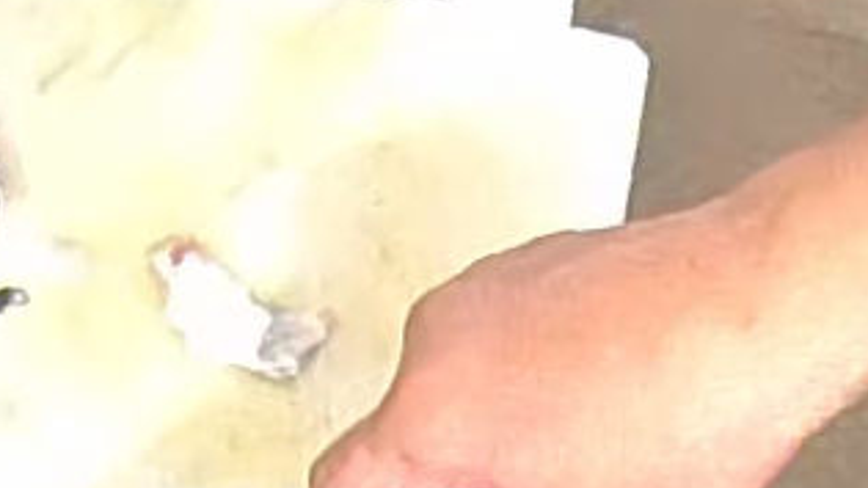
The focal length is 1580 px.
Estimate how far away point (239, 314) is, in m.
0.51
